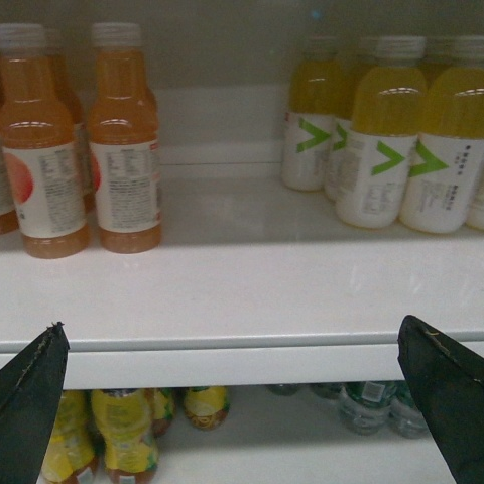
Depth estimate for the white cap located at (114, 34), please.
Roughly 32.1 centimetres from the viewpoint.
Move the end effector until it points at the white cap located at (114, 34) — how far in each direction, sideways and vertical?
Shift it 7.0 centimetres left and 5.6 centimetres up.
